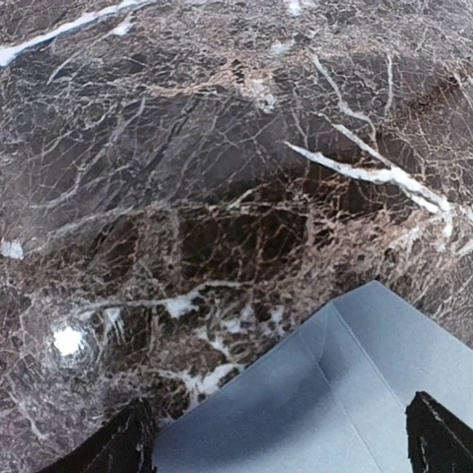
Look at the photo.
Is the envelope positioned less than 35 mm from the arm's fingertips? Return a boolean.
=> True
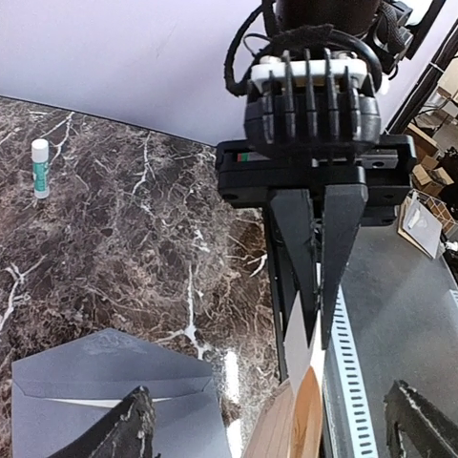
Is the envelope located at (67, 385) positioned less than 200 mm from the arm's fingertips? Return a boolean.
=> False
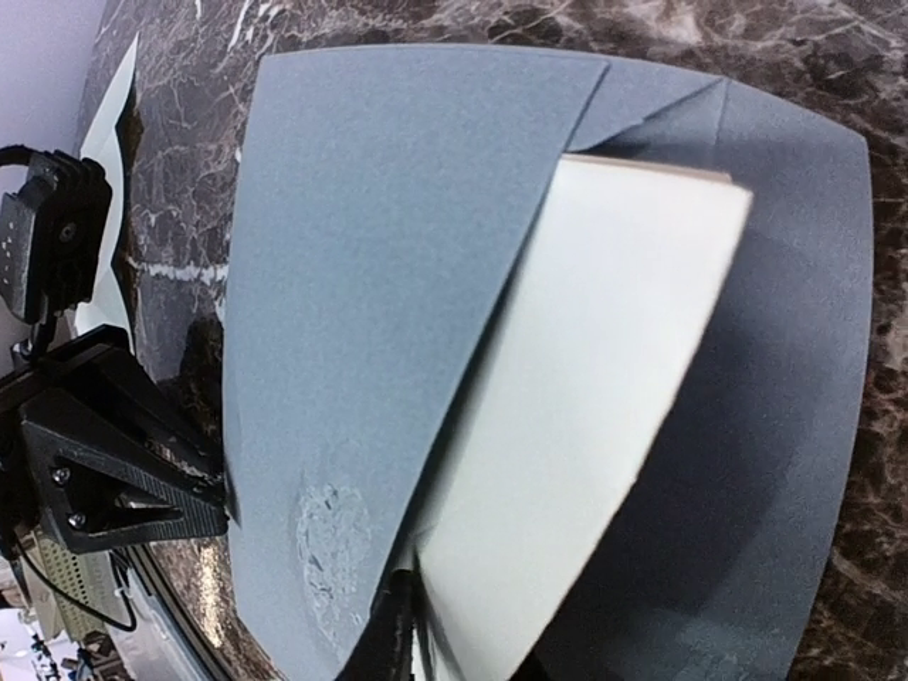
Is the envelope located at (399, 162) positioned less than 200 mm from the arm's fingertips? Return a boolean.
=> True
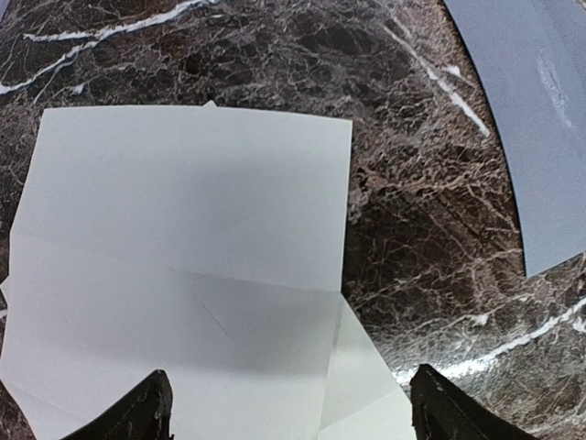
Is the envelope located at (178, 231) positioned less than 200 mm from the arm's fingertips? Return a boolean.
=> True
